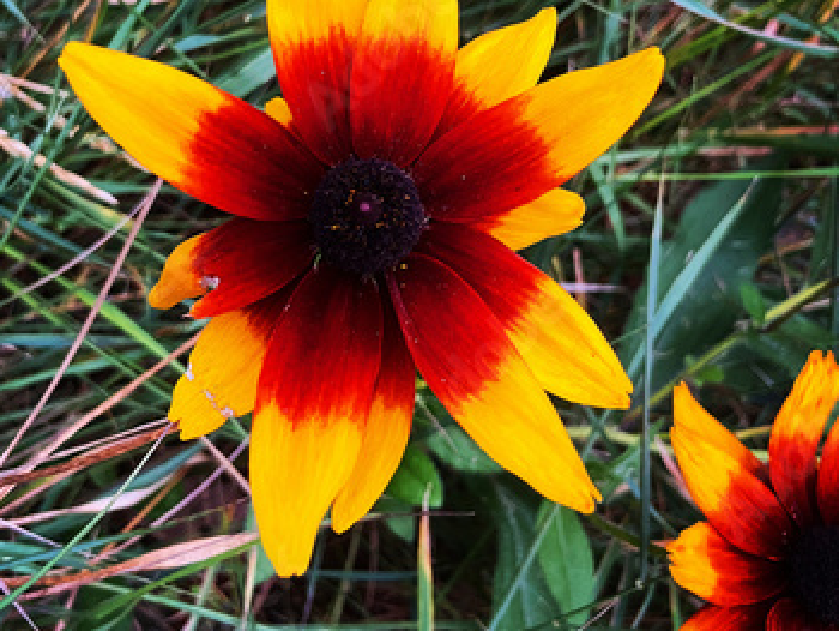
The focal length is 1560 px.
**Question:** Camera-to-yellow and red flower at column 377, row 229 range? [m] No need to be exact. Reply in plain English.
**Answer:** I'd say 0.22 m.

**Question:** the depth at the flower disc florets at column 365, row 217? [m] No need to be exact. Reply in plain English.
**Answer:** I'd estimate 0.22 m.

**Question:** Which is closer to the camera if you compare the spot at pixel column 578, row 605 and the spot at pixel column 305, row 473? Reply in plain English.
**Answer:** The nearer one is the spot at pixel column 305, row 473.

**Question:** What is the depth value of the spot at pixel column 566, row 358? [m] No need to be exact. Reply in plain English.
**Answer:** The spot at pixel column 566, row 358 sits about 0.22 m away.

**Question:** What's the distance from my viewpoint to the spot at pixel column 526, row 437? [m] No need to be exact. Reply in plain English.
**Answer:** About 0.21 m.

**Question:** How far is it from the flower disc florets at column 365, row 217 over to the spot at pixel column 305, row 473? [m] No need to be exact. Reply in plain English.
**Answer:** They're about 0.04 m apart.

